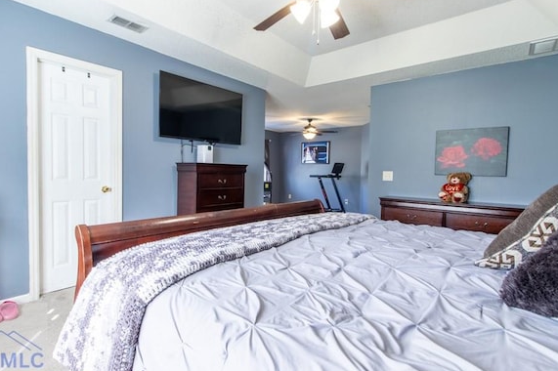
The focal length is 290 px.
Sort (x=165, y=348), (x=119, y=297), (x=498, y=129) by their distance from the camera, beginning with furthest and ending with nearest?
1. (x=498, y=129)
2. (x=119, y=297)
3. (x=165, y=348)

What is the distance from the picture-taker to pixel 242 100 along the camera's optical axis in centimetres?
418

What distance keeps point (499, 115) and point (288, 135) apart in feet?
19.7

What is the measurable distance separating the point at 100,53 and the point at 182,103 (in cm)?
90

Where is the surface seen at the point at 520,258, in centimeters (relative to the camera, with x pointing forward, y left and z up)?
(112, -90, -27)

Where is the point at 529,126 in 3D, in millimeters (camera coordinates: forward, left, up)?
(3218, -2684, 636)

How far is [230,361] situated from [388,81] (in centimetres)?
407

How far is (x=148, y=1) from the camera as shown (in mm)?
2434

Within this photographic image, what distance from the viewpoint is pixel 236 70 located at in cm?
369

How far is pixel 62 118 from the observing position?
2.59 m

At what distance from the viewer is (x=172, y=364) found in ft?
2.59

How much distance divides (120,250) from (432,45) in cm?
354

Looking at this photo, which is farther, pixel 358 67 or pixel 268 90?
pixel 268 90

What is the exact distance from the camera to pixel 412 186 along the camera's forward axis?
3926mm

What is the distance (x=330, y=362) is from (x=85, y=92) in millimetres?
3132

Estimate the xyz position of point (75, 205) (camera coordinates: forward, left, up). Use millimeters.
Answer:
(2695, 1901, -186)

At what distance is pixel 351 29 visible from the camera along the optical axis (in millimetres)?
3271

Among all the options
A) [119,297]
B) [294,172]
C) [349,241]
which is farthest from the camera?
[294,172]

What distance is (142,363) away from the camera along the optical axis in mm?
893

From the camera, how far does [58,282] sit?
8.56 ft

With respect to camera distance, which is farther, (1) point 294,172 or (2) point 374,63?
(1) point 294,172

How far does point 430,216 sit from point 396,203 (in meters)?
0.40
